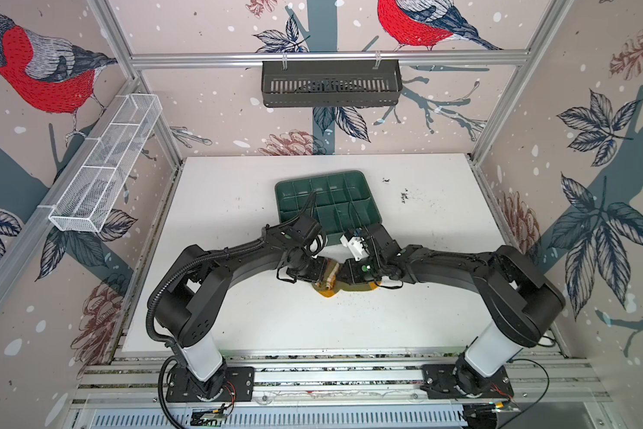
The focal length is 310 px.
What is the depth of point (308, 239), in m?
0.75
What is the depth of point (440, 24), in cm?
89.8
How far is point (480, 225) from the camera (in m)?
1.04
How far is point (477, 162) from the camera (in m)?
1.26
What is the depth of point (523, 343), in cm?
46.9
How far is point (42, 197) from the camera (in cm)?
65.4
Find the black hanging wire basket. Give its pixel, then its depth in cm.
(284, 84), 95.2 cm
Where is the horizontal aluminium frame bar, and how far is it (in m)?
(472, 58), 0.932 m
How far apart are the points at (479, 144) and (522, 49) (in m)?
0.37
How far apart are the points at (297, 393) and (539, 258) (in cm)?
78.4
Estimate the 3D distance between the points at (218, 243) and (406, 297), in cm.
58.9
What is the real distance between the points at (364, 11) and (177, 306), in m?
0.86
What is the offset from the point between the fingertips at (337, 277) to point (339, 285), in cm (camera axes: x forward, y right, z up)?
-1.6, 0.3, -1.7
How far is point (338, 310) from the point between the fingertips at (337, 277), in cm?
8.8
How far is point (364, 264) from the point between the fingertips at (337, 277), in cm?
13.3
